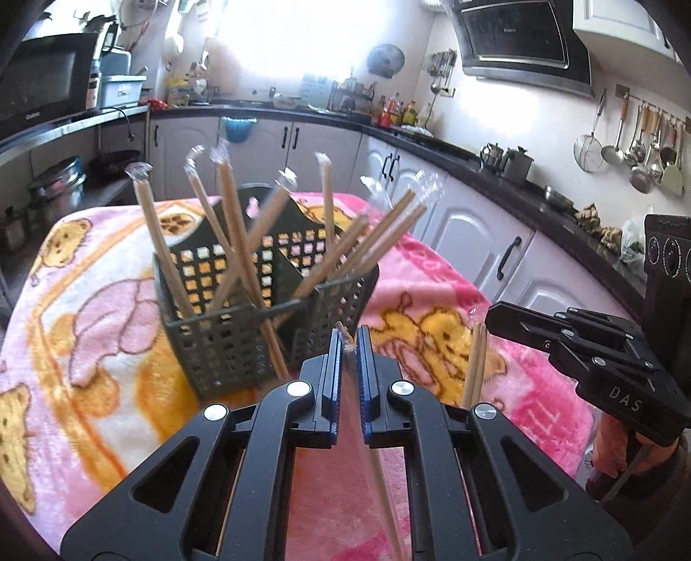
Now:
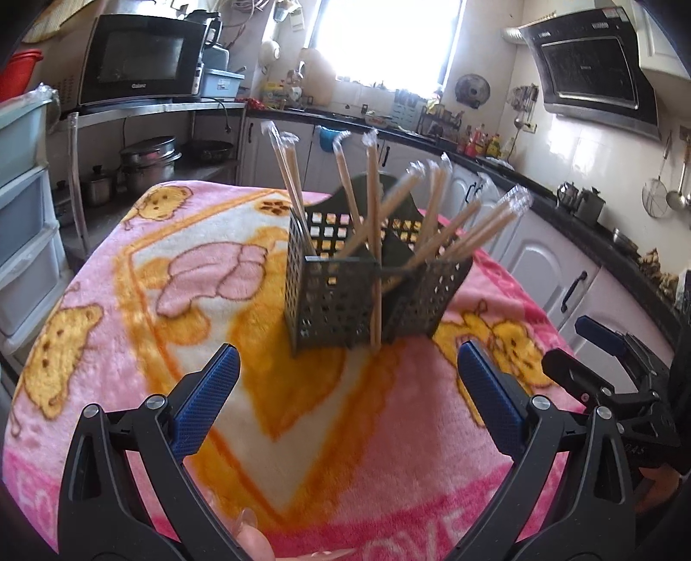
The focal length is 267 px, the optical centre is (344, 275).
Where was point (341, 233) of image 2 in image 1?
[220, 265]
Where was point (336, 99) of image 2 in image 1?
[242, 85]
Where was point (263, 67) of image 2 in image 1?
[167, 63]
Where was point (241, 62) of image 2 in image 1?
[144, 61]
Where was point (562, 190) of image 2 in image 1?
[485, 152]
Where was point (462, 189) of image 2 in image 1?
[378, 161]
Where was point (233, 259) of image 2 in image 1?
[130, 301]
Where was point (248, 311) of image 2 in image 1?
[150, 364]
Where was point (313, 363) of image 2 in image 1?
hidden
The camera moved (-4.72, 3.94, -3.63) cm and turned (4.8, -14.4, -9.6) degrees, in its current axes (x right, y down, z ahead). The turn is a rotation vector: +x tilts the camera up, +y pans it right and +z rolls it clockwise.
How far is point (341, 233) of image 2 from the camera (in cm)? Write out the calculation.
Same point in image 1: (220, 265)
Lens distortion: too large to triangulate
Estimated depth ~ 27.4 cm
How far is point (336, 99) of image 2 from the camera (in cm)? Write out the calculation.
Same point in image 1: (242, 85)
Lens distortion: too large to triangulate
Estimated depth ~ 171.7 cm
